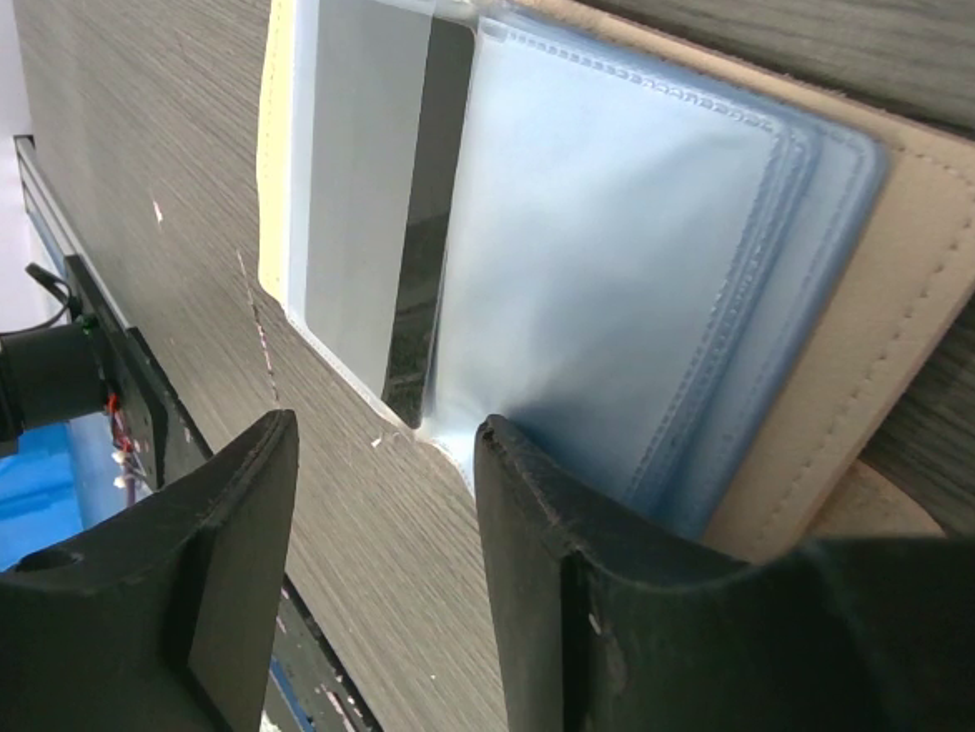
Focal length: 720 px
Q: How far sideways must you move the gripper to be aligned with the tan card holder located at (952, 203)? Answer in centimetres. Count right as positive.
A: +6.1
